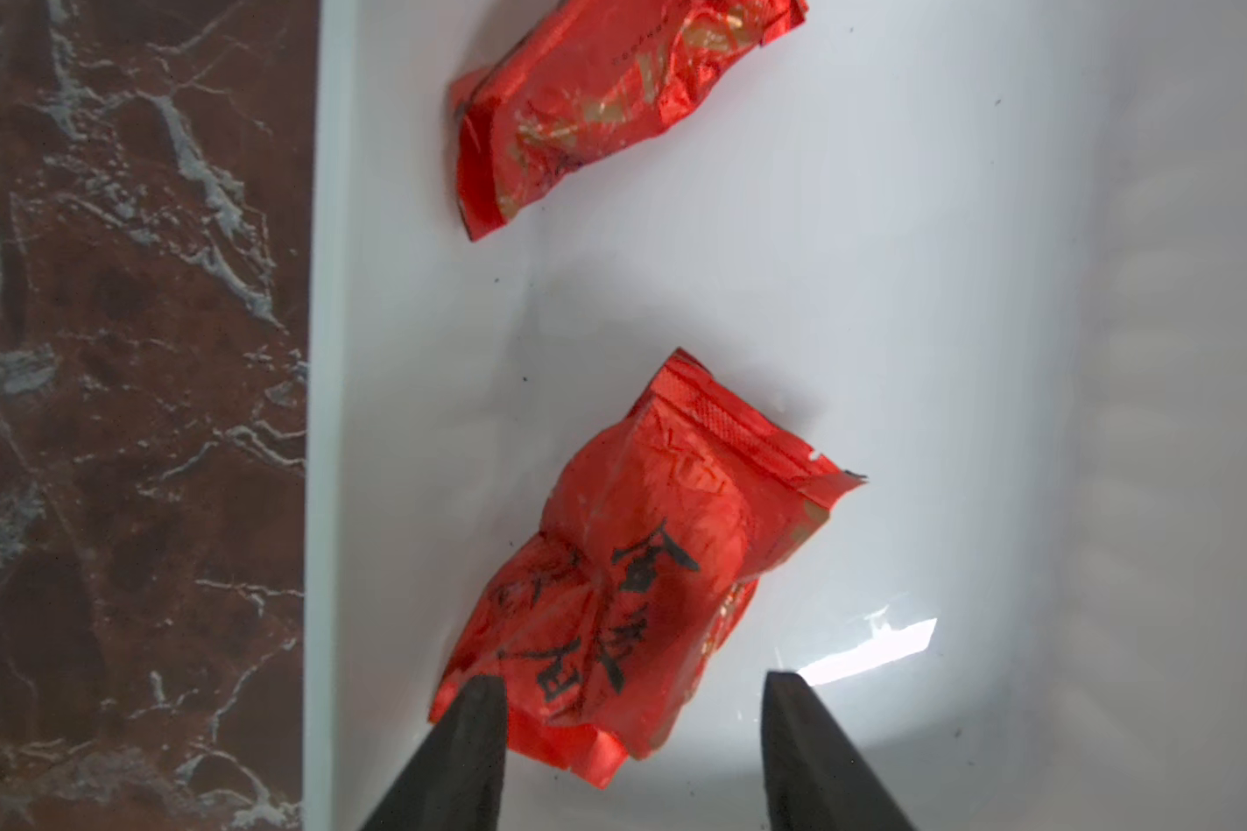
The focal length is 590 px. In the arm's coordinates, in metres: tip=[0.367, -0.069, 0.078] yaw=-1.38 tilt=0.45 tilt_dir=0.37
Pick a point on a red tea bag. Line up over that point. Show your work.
Red tea bag: pixel (638, 560)
Spot straight below the gripper: (639, 641)
Offset right in the picture ≈ 0.000 m
Offset up in the picture ≈ 0.015 m
Picture right, in the arm's axes = (cos(yaw), sin(yaw)) = (cos(-1.38), sin(-1.38)) = (0.190, -0.982)
Picture up, in the arm's axes = (-sin(yaw), cos(yaw)) = (0.982, 0.190)
Move = offset right * picture right + offset up * picture up = 0.000 * (0.190, -0.982) + 0.015 * (0.982, 0.190) = (0.015, 0.003) m
Goal = tip + move = (0.367, -0.069) + (0.015, 0.003) = (0.382, -0.066) m
Length of the move = sqrt(0.015^2 + 0.003^2) = 0.015 m
Lined up to begin with (within 0.02 m)? 0.015 < 0.02, so yes
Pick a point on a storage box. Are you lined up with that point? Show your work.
Storage box: pixel (1066, 278)
Spot straight below the gripper: (639, 641)
Offset right in the picture ≈ 0.098 m
Offset up in the picture ≈ 0.068 m
Picture right, in the arm's axes = (cos(yaw), sin(yaw)) = (cos(-1.38), sin(-1.38)) = (0.190, -0.982)
Picture up, in the arm's axes = (-sin(yaw), cos(yaw)) = (0.982, 0.190)
Move = offset right * picture right + offset up * picture up = 0.098 * (0.190, -0.982) + 0.068 * (0.982, 0.190) = (0.085, -0.083) m
Goal = tip + move = (0.367, -0.069) + (0.085, -0.083) = (0.452, -0.152) m
Length of the move = sqrt(0.085^2 + (-0.083)^2) = 0.119 m
Lined up (within 0.02 m)? 0.119 >= 0.02, so no
